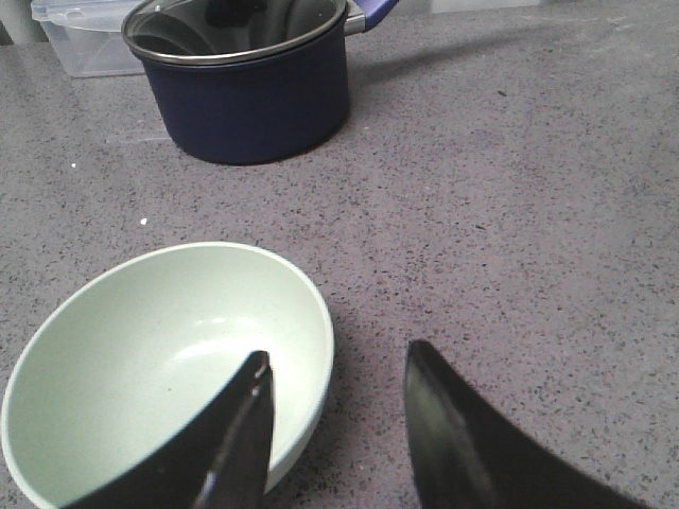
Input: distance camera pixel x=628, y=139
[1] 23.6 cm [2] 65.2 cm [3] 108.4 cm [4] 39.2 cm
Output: [4] 39.2 cm
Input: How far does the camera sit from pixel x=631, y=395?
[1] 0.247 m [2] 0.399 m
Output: [1] 0.247 m
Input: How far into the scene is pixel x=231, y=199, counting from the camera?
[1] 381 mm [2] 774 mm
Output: [1] 381 mm
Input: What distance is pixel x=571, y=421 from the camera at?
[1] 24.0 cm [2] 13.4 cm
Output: [1] 24.0 cm
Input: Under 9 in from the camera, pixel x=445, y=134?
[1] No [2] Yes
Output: [1] No
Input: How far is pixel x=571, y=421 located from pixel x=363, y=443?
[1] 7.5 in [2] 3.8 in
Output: [2] 3.8 in
